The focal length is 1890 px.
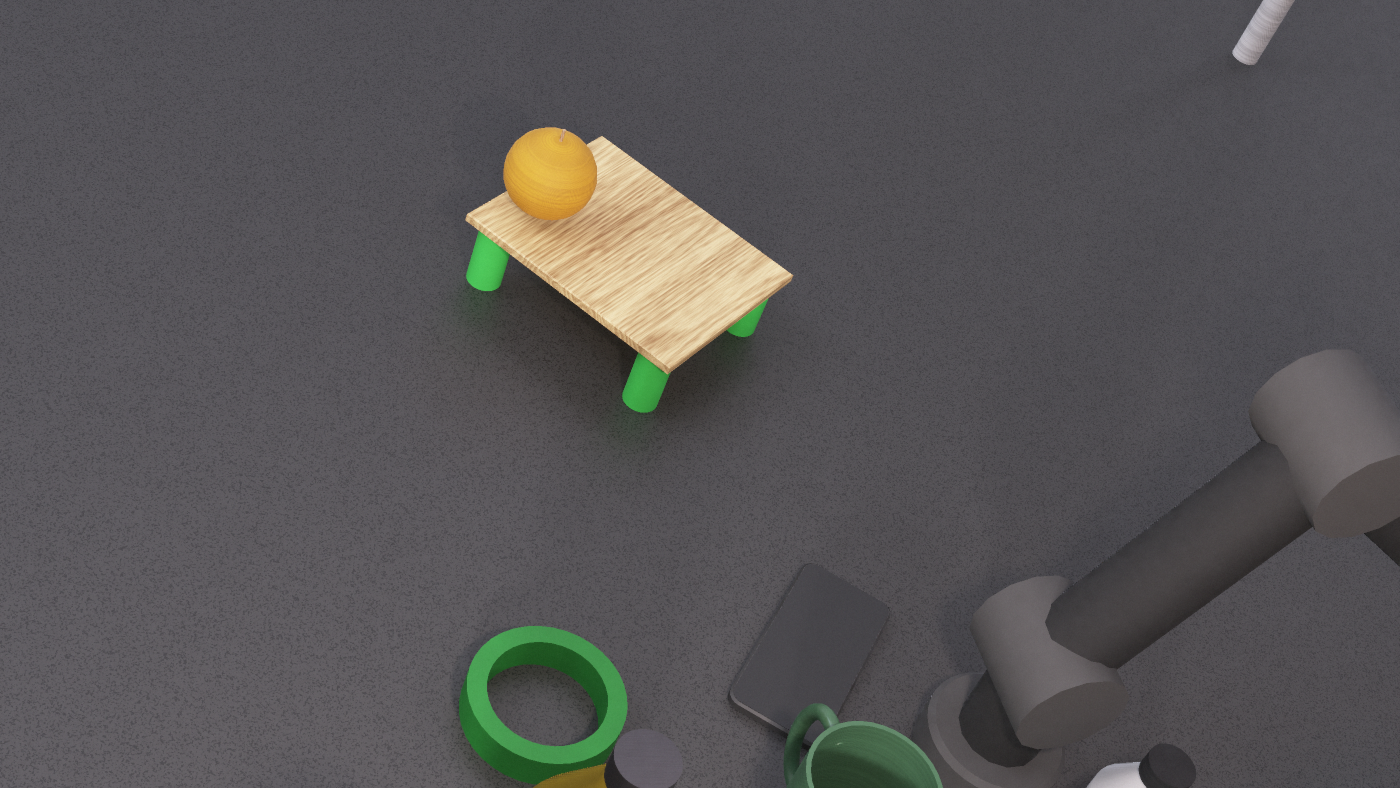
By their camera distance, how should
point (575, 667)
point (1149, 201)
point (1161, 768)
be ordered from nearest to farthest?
point (1161, 768), point (575, 667), point (1149, 201)

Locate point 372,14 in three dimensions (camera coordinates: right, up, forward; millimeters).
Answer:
(-280, 324, 1614)

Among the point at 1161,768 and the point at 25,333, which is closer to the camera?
the point at 1161,768

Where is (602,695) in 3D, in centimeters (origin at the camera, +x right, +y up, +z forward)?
(-6.1, -18.7, 117.4)

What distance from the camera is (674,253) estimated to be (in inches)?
55.81

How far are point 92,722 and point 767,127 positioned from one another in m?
0.836

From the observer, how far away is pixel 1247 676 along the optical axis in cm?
137.5

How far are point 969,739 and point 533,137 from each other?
526mm

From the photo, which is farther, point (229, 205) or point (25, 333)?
point (229, 205)

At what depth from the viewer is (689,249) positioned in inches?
56.15

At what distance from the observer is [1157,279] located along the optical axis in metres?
1.687

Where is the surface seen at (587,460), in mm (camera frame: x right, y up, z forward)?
(-79, -47, 1329)

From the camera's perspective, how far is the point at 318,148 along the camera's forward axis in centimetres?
147.4

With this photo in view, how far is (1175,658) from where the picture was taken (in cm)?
136.6

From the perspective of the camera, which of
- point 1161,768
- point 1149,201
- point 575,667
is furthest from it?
point 1149,201

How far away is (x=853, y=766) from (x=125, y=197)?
674 millimetres

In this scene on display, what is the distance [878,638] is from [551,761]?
10.73 inches

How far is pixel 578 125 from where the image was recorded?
159.2 centimetres

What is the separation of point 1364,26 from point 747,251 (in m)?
1.057

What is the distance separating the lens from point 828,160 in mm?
1664

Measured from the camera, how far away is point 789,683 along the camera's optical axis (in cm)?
123.4

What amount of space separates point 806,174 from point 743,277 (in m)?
0.248

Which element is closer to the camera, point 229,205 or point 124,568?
point 124,568
